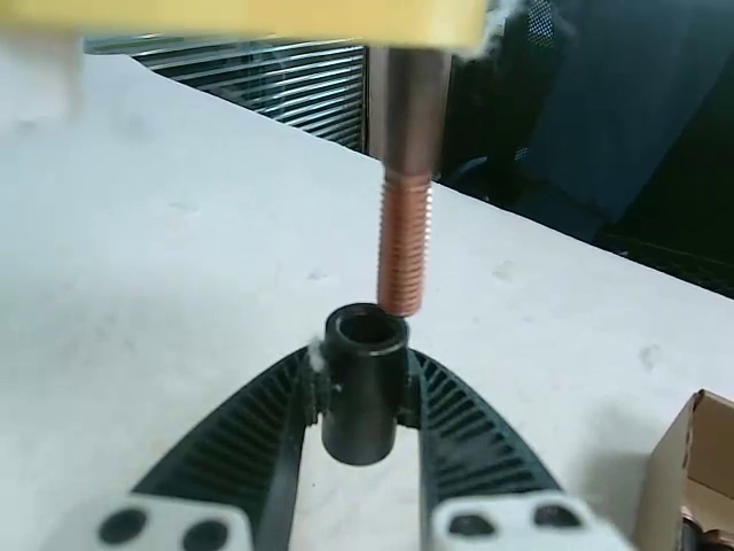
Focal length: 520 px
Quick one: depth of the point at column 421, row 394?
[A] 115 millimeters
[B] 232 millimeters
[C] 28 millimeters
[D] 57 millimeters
A
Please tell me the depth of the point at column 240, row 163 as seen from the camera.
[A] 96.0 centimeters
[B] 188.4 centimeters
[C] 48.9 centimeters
C
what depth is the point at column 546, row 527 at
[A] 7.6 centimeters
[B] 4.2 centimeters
A
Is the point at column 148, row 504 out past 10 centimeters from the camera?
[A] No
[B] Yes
A
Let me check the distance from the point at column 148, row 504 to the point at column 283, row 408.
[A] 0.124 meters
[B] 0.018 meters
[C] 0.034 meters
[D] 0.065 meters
C
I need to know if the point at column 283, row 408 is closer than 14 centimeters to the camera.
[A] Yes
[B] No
A
